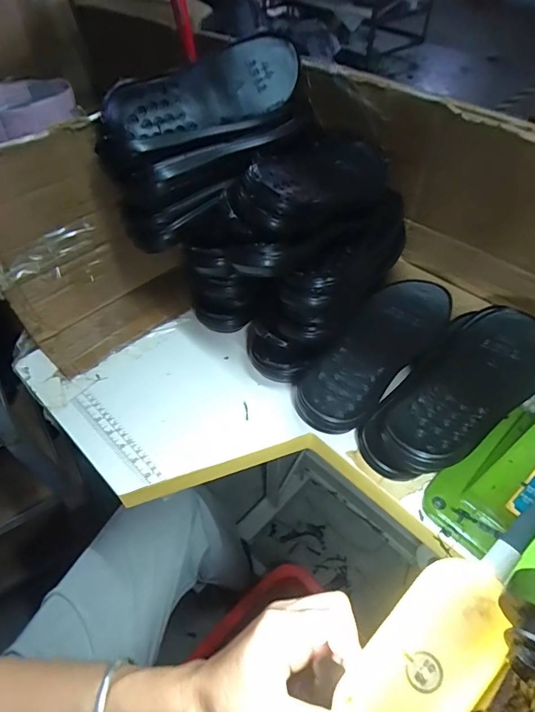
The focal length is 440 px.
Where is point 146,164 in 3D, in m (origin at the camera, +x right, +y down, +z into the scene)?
(-0.150, -0.239, 0.542)

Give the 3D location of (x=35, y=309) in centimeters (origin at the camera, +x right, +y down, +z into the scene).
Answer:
(-32.5, -6.5, 60.9)

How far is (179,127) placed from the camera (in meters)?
0.563

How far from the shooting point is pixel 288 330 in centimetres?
53.7

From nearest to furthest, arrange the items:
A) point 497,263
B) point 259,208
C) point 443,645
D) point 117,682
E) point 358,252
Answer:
point 443,645 < point 117,682 < point 259,208 < point 358,252 < point 497,263

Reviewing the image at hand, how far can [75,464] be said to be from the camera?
1226mm

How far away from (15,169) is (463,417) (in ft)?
1.928

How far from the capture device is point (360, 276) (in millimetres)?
578

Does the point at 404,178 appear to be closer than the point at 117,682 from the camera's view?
No

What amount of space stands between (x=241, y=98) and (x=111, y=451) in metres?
0.493

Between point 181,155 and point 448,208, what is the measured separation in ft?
1.255

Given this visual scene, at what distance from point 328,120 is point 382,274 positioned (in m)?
0.246

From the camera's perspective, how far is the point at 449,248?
66.7cm

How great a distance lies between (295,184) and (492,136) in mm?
251

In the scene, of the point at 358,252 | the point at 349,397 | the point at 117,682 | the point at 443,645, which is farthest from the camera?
the point at 358,252

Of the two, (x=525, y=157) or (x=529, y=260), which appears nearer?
(x=525, y=157)

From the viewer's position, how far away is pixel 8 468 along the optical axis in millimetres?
822

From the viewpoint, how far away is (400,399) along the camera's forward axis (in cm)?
46.9

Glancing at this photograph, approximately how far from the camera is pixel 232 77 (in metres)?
0.583

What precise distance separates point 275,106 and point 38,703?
67.7cm

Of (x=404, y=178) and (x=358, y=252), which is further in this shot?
(x=404, y=178)

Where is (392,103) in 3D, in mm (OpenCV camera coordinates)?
(166, -336, 579)

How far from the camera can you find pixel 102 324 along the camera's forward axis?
636mm
